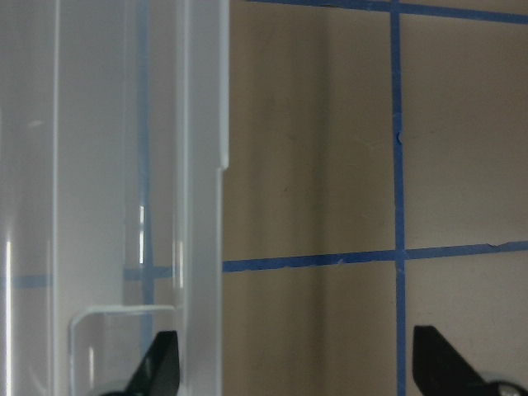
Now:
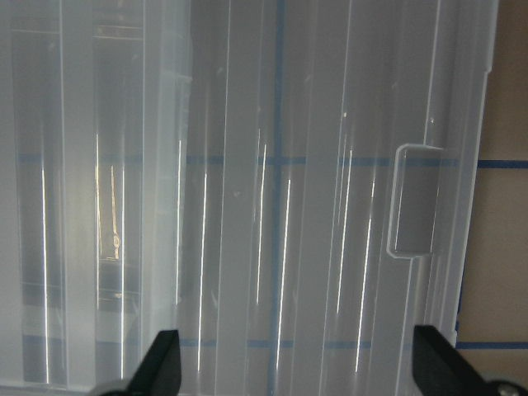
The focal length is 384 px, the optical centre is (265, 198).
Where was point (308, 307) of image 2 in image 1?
out of view
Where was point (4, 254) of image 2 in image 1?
out of view
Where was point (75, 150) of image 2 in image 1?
out of view
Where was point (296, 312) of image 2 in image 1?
out of view
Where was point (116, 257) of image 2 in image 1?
out of view
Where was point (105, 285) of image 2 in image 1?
out of view
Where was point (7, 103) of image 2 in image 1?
out of view
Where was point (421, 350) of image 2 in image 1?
on the gripper
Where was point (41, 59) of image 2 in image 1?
out of view
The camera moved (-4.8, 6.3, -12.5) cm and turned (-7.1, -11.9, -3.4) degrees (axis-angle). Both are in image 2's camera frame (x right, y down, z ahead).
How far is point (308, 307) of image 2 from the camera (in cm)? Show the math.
Match in image 1: out of view, so can't triangulate
Depth: about 49.6 cm
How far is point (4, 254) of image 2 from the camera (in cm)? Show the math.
Match in image 1: out of view, so can't triangulate
Depth: about 47.0 cm
